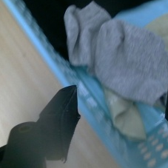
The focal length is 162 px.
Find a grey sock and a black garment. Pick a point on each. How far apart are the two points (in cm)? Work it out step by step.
Grey sock: pixel (132, 61), depth ≈ 20.4 cm
Black garment: pixel (47, 12), depth ≈ 20.3 cm
Gap in the image plane ≈ 12.5 cm
Depth gap = 20.4 - 20.3 = 0.1 cm
Total distance = √(gap in the image plane² + depth gap²) = √(12.5² + 0.1²) = 12.5 cm
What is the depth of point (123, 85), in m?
0.20
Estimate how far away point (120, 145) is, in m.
0.16
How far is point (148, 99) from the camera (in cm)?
19.2
